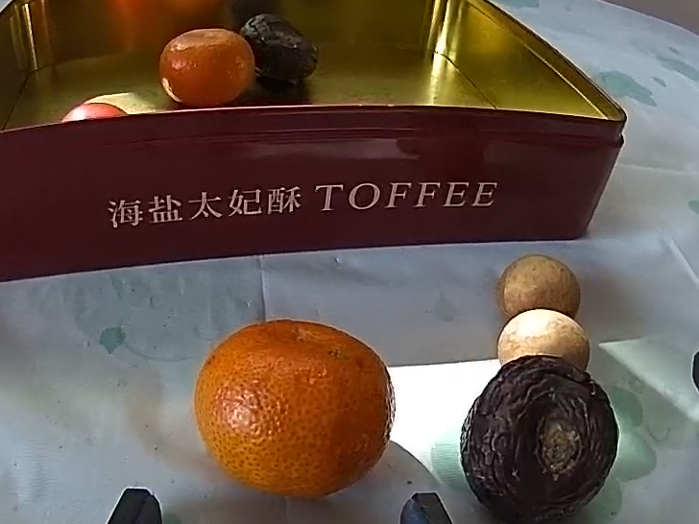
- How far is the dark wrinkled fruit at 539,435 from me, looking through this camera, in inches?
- 4.7 in.
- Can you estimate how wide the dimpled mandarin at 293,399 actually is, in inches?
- 1.6 in.
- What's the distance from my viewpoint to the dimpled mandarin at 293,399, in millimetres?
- 113 mm.
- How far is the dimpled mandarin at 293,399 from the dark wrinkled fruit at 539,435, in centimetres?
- 5.5 cm.
